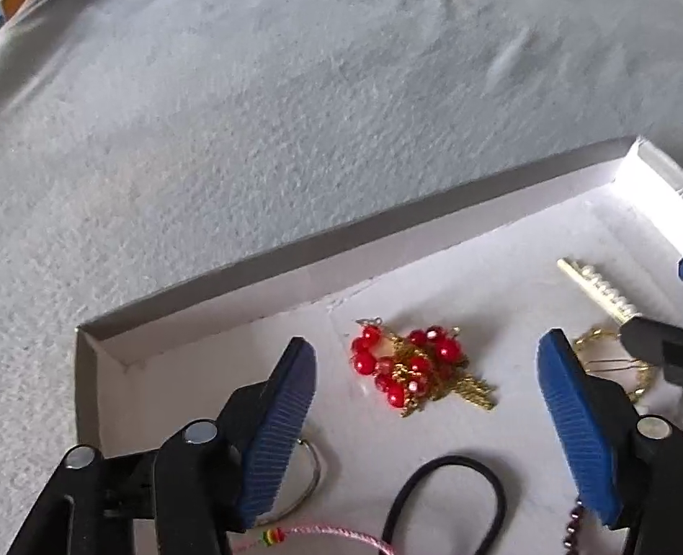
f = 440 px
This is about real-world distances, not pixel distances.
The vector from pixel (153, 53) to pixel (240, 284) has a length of 32 centimeters.
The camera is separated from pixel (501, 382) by 17 centimeters.
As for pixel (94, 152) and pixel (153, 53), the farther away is pixel (153, 53).
